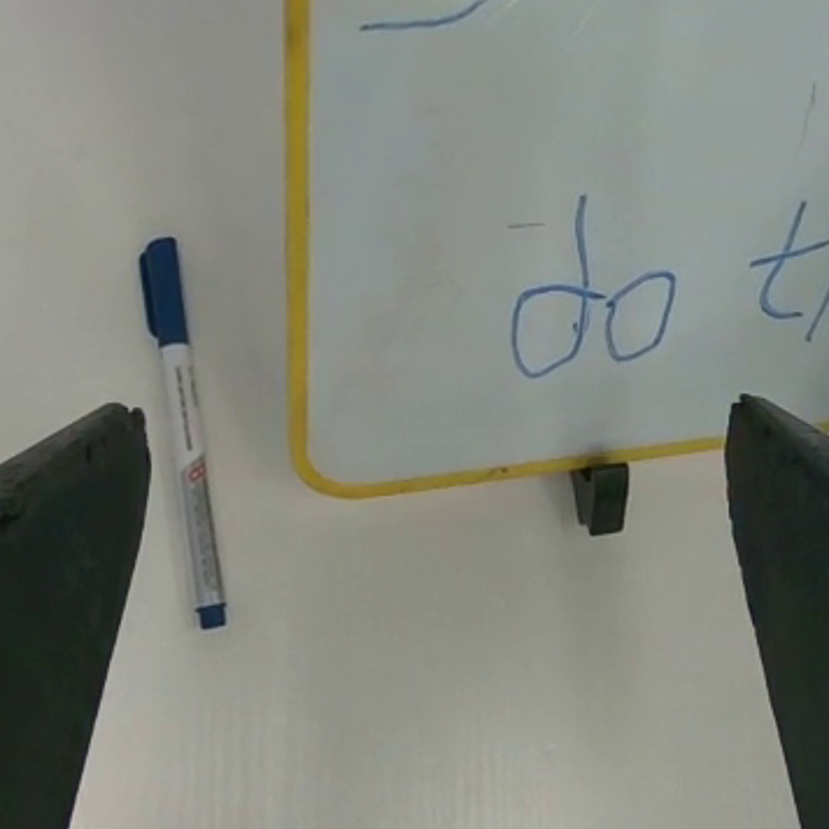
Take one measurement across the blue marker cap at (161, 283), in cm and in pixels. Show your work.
True size ≈ 3.9 cm
Endpoints: (156, 241), (170, 342)
Apparent size = sqrt((170 - 156)^2 + (342 - 241)^2) = 102 px
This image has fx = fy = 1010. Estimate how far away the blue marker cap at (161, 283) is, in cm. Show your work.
Depth = focal length * true size / apparent size = 1010 * 3.9 / 102 = 38.6 cm
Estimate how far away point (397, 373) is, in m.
0.321
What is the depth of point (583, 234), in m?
0.308
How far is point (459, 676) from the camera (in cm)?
35.7
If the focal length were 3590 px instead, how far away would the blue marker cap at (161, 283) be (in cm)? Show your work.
Depth = focal length * true size / apparent size = 3590 * 3.9 / 102 = 137.3 cm
